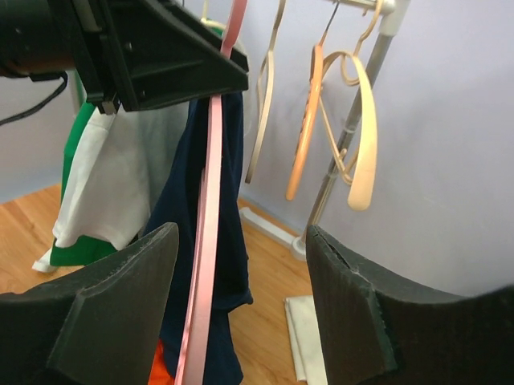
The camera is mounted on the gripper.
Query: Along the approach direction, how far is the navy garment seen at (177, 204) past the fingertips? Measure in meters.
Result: 0.096 m
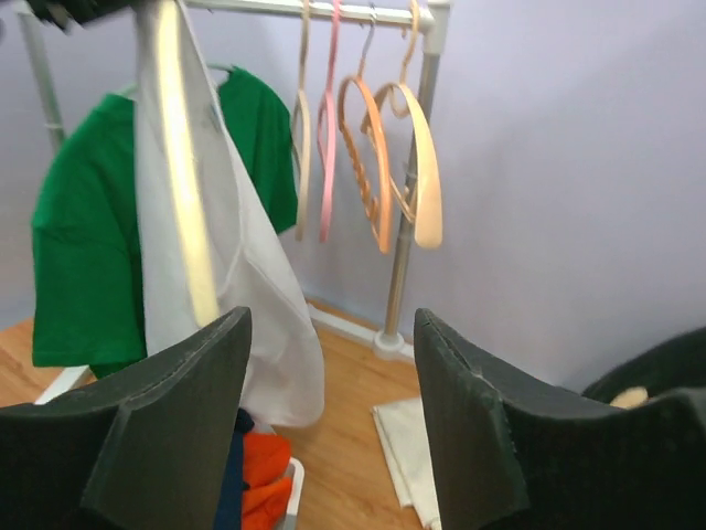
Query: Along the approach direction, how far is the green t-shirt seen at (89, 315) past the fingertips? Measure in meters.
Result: 0.169 m
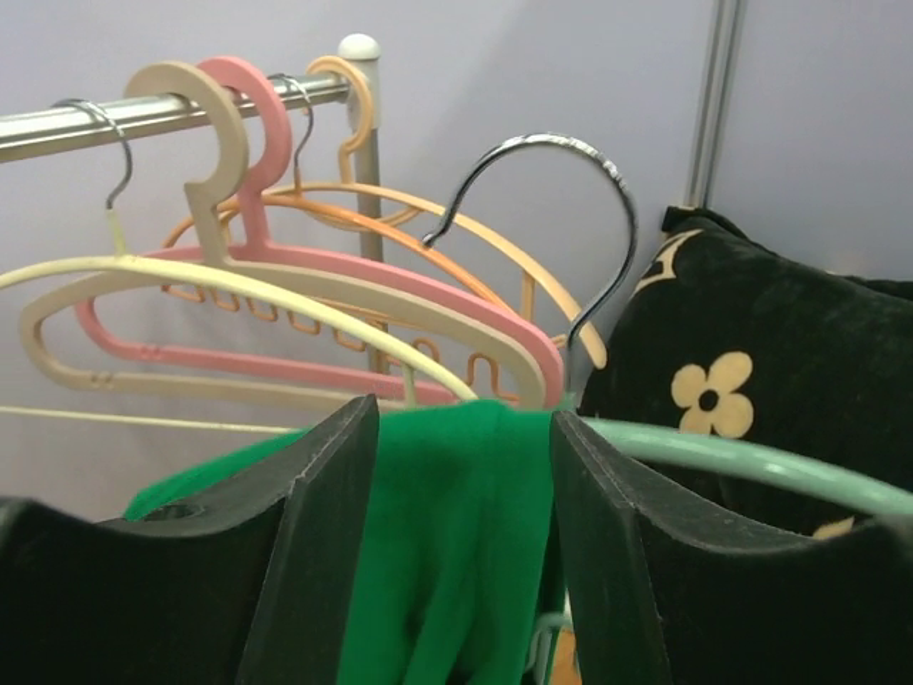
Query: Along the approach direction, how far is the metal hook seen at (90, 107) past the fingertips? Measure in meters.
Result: 0.181 m
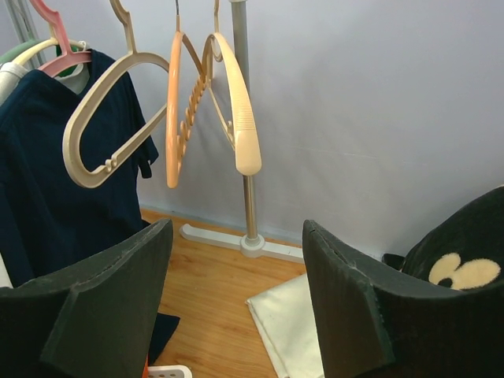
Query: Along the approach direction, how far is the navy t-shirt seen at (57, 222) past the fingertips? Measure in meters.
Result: 0.114 m
